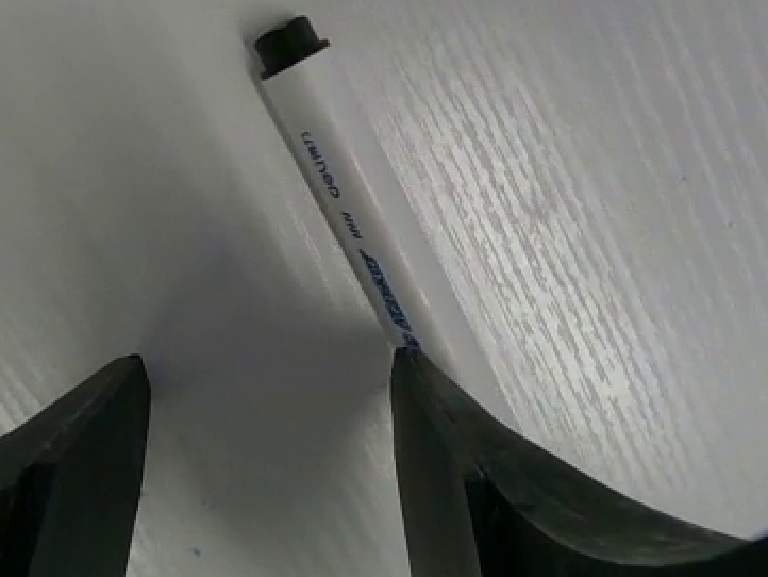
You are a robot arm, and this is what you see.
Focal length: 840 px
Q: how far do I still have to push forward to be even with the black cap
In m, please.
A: roughly 0.037 metres
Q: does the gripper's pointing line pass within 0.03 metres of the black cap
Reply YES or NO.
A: NO
